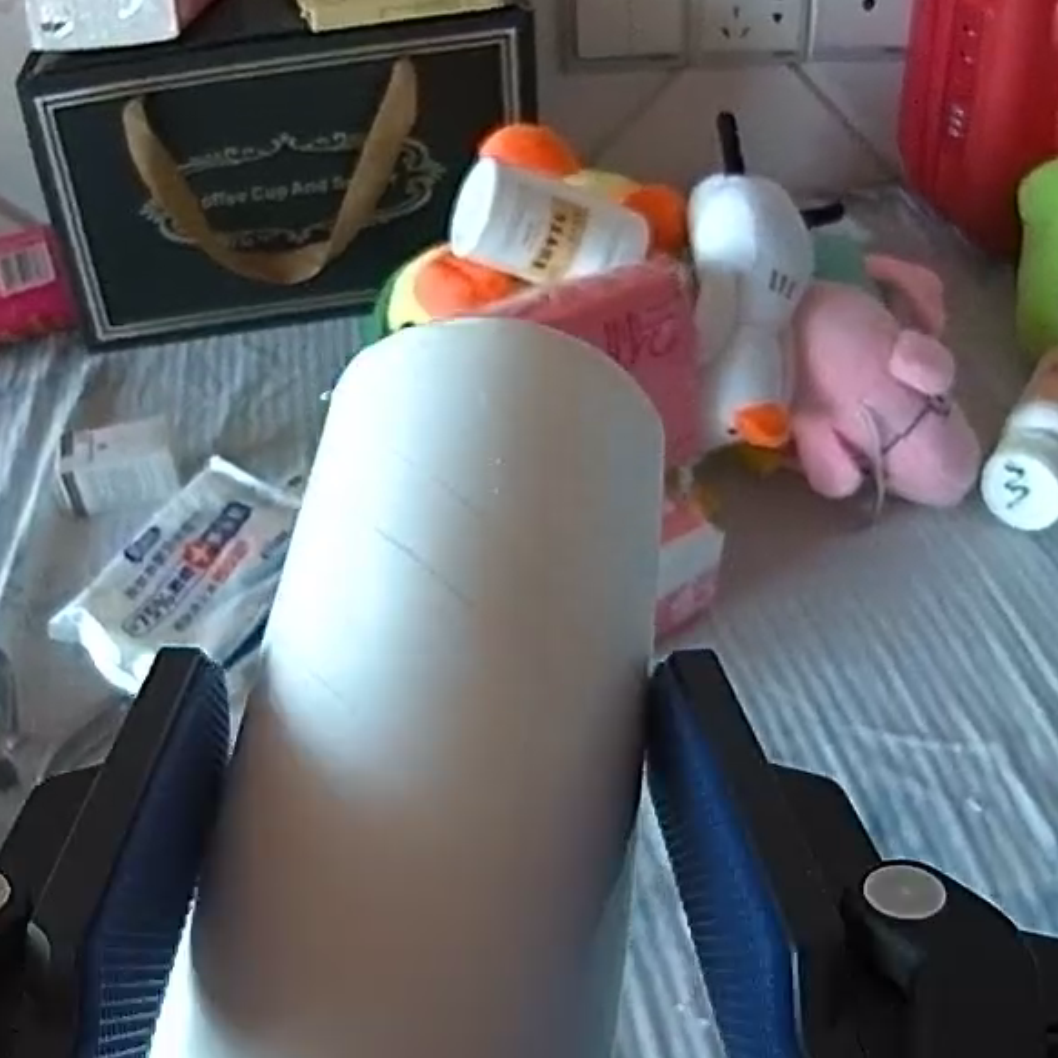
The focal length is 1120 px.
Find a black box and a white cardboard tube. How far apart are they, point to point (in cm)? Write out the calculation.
Black box: pixel (255, 113), depth: about 57.9 cm
White cardboard tube: pixel (386, 1024), depth: about 8.3 cm
Offset in the image plane: about 22.0 cm
Depth offset = 57.9 - 8.3 = 49.6 cm
Distance = sqrt(offset in the image plane^2 + depth offset^2) = sqrt(22.0^2 + 49.6^2) = 54.3 cm
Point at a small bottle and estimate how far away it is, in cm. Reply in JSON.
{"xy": [1053, 442], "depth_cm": 47.3}
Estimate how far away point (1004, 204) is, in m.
0.622
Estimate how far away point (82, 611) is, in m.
0.443
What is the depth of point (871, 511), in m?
0.512
